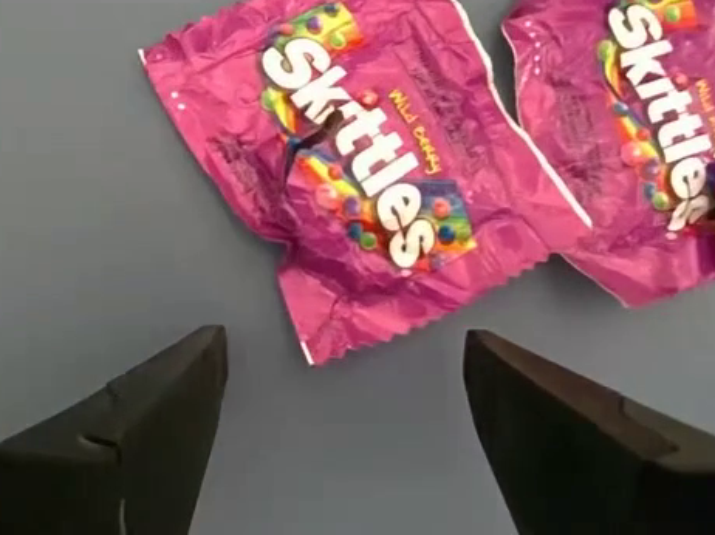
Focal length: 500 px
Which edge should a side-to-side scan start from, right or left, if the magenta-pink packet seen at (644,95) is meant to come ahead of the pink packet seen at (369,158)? right
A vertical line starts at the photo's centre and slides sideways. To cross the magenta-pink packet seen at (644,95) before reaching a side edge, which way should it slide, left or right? right
